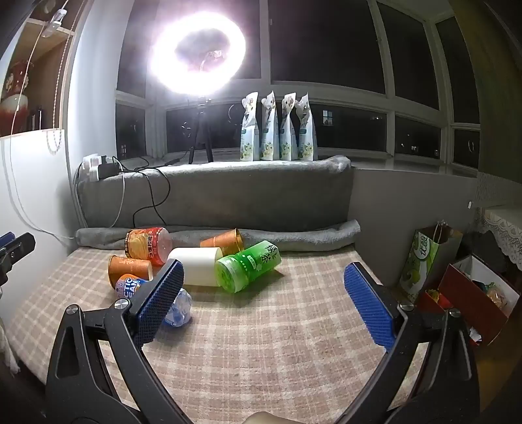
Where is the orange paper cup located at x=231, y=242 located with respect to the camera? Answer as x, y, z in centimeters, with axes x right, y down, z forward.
[-6.1, 7.0, 39.5]
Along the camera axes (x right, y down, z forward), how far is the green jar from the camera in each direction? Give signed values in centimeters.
[-3.9, 10.4, 31.9]
